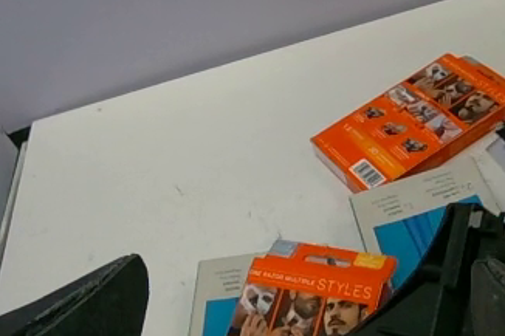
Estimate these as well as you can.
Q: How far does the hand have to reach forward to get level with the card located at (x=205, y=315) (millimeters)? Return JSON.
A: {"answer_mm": 150}
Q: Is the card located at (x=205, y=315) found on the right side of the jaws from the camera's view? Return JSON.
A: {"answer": false}
